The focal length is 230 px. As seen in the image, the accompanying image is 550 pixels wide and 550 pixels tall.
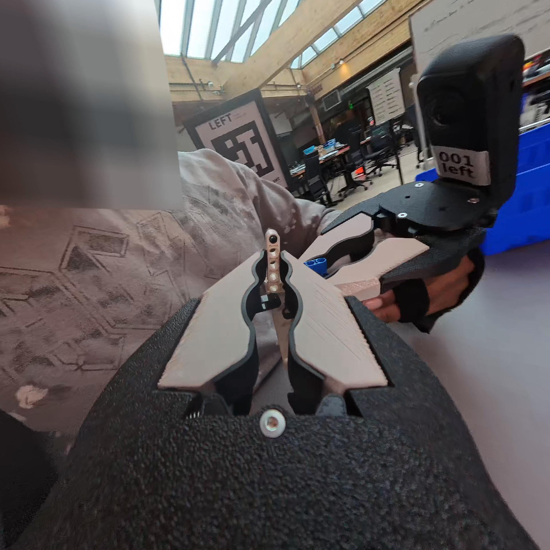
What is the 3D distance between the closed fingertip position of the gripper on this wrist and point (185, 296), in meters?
0.135

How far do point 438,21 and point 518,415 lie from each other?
254.3cm

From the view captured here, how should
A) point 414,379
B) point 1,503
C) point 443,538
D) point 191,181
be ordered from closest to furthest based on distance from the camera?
1. point 443,538
2. point 414,379
3. point 1,503
4. point 191,181

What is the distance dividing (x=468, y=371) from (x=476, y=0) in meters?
2.511

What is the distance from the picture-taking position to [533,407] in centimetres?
16.2

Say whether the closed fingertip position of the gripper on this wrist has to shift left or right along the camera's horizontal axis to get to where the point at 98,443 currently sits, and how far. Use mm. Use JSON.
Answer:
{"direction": "left", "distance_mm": 40}

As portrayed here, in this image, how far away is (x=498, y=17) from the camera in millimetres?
1468

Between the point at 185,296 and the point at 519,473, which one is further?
the point at 185,296

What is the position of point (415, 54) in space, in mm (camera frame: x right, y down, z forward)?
(1060, -1663, 1741)

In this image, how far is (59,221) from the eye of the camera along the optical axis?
0.206 metres

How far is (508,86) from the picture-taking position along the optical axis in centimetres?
11.4

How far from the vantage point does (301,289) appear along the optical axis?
0.330ft

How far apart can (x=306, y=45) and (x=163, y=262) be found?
6.382 m

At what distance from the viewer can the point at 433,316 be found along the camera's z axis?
0.701 feet

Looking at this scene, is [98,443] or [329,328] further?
[329,328]

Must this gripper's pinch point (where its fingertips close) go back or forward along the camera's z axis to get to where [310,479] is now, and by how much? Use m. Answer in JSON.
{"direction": "back", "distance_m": 0.109}

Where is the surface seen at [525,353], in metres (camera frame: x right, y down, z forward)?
(0.211, 0.066, 0.194)

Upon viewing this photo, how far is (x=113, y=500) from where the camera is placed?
0.041m

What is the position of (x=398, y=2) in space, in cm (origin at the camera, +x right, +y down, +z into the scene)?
(254.5, -563.1, 476.2)

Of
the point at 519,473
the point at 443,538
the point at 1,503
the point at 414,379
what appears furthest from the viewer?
the point at 1,503

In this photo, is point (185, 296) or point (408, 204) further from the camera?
point (185, 296)

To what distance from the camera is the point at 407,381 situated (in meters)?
0.064

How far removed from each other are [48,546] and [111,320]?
0.195 m

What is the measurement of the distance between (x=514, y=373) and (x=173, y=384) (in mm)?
256

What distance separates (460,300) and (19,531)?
0.395m

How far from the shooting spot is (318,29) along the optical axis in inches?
172.33

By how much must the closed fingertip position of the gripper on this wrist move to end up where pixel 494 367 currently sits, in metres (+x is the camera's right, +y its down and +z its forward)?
(0.185, 0.093, 0.042)
